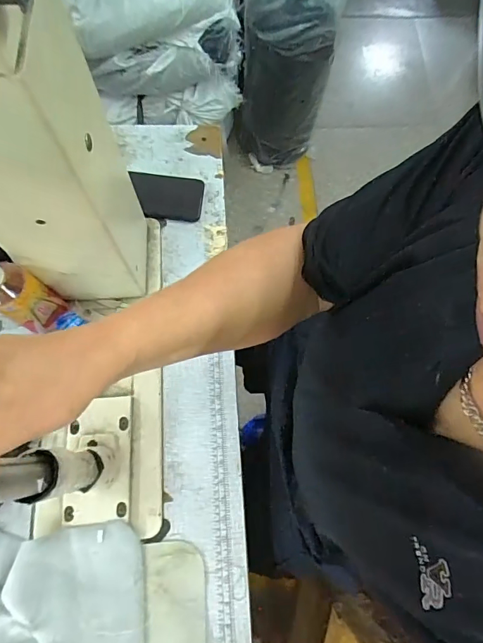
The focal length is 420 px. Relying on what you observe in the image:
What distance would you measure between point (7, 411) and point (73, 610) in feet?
1.582

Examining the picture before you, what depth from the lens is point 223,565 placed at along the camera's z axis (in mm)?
605

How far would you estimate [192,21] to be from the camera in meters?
0.969

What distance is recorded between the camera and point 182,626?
573mm

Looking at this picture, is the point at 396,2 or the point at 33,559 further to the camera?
the point at 396,2

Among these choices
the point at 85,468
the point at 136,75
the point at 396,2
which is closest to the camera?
the point at 85,468

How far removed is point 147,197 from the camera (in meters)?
0.734

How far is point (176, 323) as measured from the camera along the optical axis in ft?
1.002

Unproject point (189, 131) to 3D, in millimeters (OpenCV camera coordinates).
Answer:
(-97, -359, 777)

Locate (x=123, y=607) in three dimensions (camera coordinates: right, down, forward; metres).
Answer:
(-0.153, 0.372, 0.575)

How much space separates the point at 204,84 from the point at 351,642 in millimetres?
1259

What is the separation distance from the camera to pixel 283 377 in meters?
0.646

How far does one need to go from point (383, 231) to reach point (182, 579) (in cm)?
54.2

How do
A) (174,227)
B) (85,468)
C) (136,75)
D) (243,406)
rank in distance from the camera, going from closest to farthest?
1. (85,468)
2. (174,227)
3. (136,75)
4. (243,406)

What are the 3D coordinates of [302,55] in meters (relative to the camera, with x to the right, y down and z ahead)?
(0.160, -0.701, 1.068)

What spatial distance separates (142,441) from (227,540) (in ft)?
0.610

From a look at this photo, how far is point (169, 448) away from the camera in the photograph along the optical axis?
2.115 ft

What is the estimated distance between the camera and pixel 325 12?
0.948m

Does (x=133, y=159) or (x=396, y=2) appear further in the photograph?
(x=396, y=2)

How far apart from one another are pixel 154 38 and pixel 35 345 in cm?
105.2

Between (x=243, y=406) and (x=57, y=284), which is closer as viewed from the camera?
(x=57, y=284)

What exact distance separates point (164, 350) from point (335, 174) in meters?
1.476

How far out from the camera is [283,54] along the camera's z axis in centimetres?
106.6
